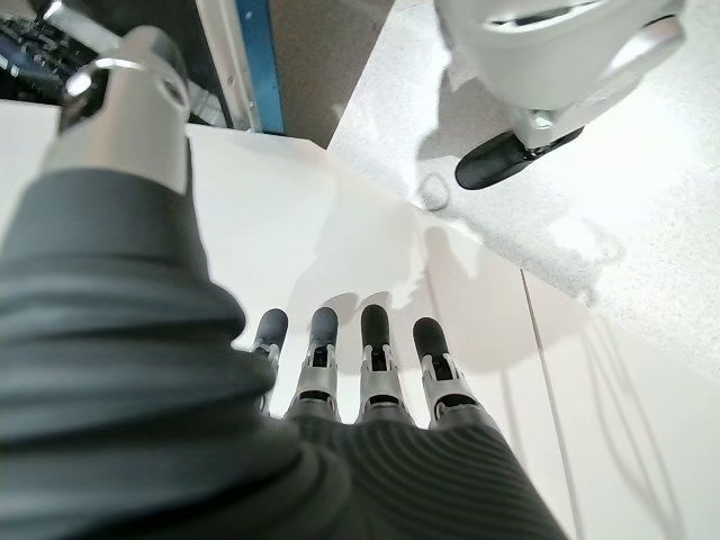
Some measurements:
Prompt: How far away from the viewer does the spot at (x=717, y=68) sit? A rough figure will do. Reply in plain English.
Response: From where the picture was taken, the spot at (x=717, y=68) is about 0.46 m away.

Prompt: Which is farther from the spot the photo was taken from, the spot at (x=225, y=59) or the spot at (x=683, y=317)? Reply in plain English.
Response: Between the spot at (x=225, y=59) and the spot at (x=683, y=317), the more distant from the lens is the spot at (x=683, y=317).

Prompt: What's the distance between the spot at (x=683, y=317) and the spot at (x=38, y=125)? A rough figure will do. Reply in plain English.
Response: As the crow flies, the spot at (x=683, y=317) to the spot at (x=38, y=125) is 0.78 m.

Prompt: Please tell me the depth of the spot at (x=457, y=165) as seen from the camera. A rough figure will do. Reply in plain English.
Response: In this image, the depth of the spot at (x=457, y=165) is roughly 0.55 m.

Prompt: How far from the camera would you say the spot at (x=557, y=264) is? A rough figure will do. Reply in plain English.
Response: The spot at (x=557, y=264) appears at a camera distance of 0.57 m.

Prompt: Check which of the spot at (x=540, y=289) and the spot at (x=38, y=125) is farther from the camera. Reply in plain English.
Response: Comparing the spot at (x=540, y=289) with the spot at (x=38, y=125), the object at greater depth is the spot at (x=540, y=289).

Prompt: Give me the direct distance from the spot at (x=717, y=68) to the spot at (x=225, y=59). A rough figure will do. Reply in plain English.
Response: The distance of the spot at (x=717, y=68) from the spot at (x=225, y=59) is about 0.61 m.

